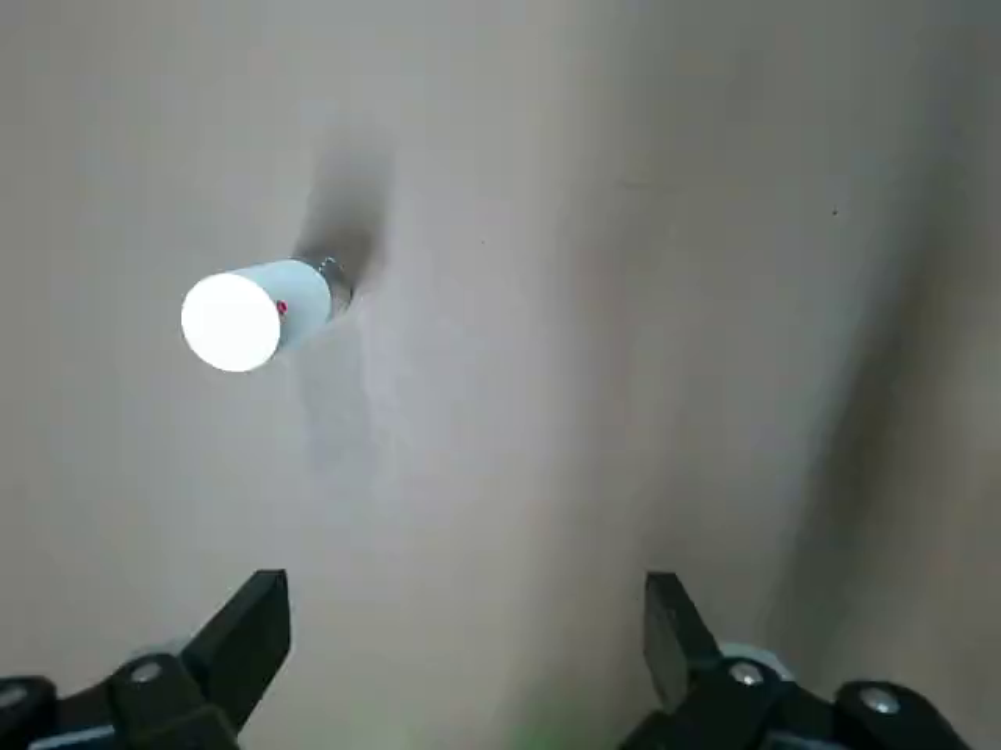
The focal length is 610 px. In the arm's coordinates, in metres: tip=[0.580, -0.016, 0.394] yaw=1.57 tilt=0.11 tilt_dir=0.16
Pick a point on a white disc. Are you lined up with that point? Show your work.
White disc: at (230, 321)
Going straight down, the gripper lands at: (493, 337)
Gap right in the picture ≈ -0.151 m
Gap up in the picture ≈ 0.040 m
Picture right, in the arm's axes = (cos(yaw), sin(yaw)) = (cos(1.57), sin(1.57)) = (0.001, 1.000)
Picture up, in the arm's axes = (-sin(yaw), cos(yaw)) = (-1.000, 0.001)
Move = gap right × picture right + gap up × picture up = -0.151 × (0.001, 1.000) + 0.040 × (-1.000, 0.001) = (-0.040, -0.151) m
New position = tip + move = (0.580, -0.016) + (-0.040, -0.151) = (0.540, -0.167) m
Length of the move = √((-0.040)² + (-0.151)²) = 0.156 m
Lined up (within 0.02 m)? 0.156 ≥ 0.02, so no
